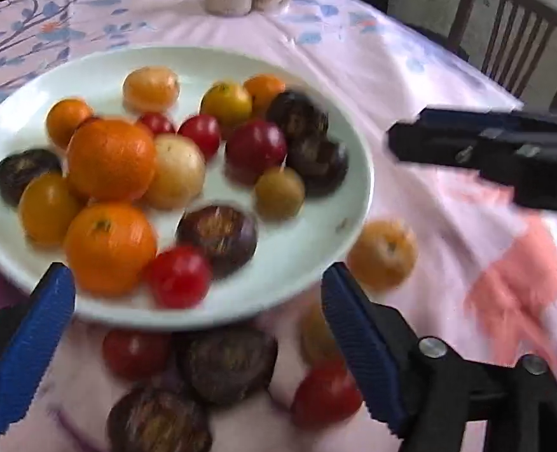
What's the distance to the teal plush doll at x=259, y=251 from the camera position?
not in this picture

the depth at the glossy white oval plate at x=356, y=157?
approximately 24.6 cm

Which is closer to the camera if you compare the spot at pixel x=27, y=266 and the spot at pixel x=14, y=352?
the spot at pixel x=14, y=352

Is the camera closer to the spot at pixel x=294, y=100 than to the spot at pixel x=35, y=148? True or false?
false

